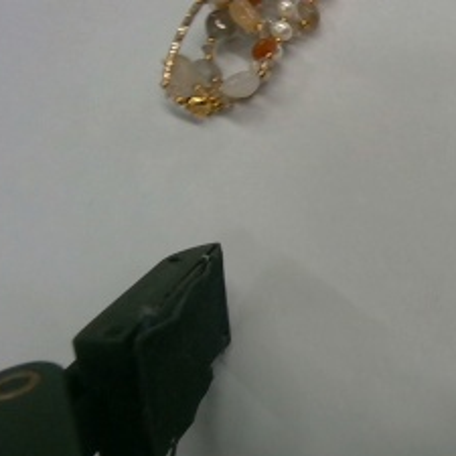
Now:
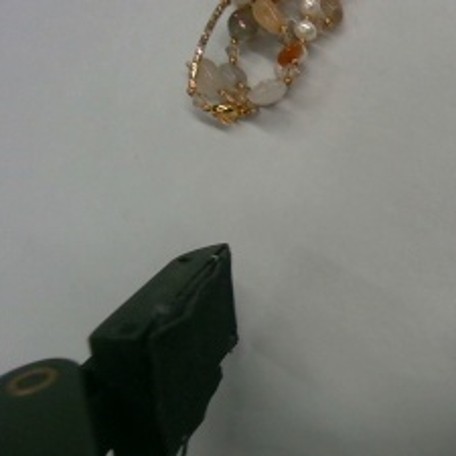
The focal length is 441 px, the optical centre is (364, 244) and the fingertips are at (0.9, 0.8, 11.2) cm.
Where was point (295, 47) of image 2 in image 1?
[269, 41]
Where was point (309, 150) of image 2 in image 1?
[281, 143]
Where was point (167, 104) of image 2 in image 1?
[141, 100]
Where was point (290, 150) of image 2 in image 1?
[265, 145]
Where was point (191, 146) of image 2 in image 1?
[162, 138]
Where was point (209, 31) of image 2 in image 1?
[186, 27]
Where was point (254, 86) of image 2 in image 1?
[227, 77]
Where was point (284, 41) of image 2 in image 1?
[259, 38]
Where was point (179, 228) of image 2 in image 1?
[154, 232]
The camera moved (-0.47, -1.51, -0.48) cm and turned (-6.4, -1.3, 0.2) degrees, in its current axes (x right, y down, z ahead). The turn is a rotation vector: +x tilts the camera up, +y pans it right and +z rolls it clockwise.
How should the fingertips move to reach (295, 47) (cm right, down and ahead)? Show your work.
Match in image 1: (269, 41)
Lens distortion: small
With the camera's turn undone = (269, 41) rotated by (6.4, 1.3, -0.2) degrees = (273, -21)
Disparity in y = -21 - 47 = -68 px
Pixels from centre = -21 - 244 = -265 px
Depth = (focal length * move down - pixels from centre * move ahead) / disparity = (441 * (-1.51) - (-265) * (-0.48)) / (-68) = (-665.91 - 127.2) / (-68) = -793.11 / (-68) = 11.7 cm
Right of the camera = (x - centre x) * depth / focal length = (295 - 364) * 11.7 / 441 = -1.8 cm
Down from the camera = (y - centre y) * depth / focal length = (47 - 244) * 11.7 / 441 = -5.2 cm
From the fingertips = (right, down, depth) - fingertips = (-1.8, -5.2, 11.7) - (0.9, 0.8, 11.2) = (-2.7, -6.0, 0.5) cm
If I closed now, would that point be between the fingertips? no
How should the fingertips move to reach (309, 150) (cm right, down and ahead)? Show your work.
Match in image 1: (281, 143)
Lens distortion: small
With the camera's turn undone = (281, 143) rotated by (6.4, 1.3, -0.2) degrees = (288, 90)
Disparity in y = 90 - 150 = -60 px
Pixels from centre = 90 - 244 = -154 px
Depth = (focal length * move down - pixels from centre * move ahead) / disparity = (441 * (-1.51) - (-154) * (-0.48)) / (-60) = (-665.91 - 73.92) / (-60) = -739.83 / (-60) = 12.3 cm
Right of the camera = (x - centre x) * depth / focal length = (309 - 364) * 12.3 / 441 = -1.5 cm
Down from the camera = (y - centre y) * depth / focal length = (150 - 244) * 12.3 / 441 = -2.6 cm
From the fingertips = (right, down, depth) - fingertips = (-1.5, -2.6, 12.3) - (0.9, 0.8, 11.2) = (-2.4, -3.4, 1.1) cm
If I closed now, would that point be between the fingertips? no
